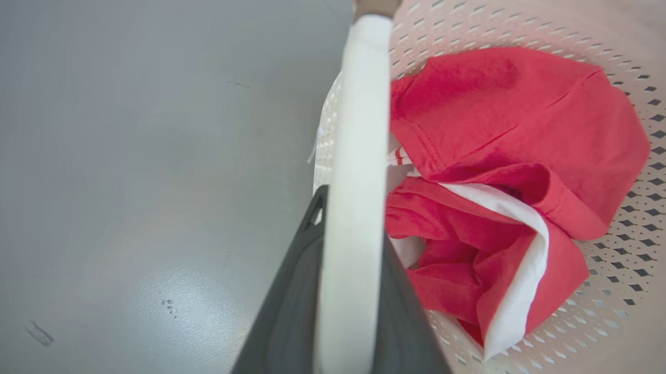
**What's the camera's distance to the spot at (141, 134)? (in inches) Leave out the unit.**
6.8

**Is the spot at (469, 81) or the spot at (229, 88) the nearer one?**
spot at (469, 81)

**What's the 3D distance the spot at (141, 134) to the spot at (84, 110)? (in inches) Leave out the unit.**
1.5

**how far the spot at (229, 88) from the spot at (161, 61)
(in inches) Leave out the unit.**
1.9

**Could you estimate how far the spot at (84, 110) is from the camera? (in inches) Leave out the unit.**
6.5

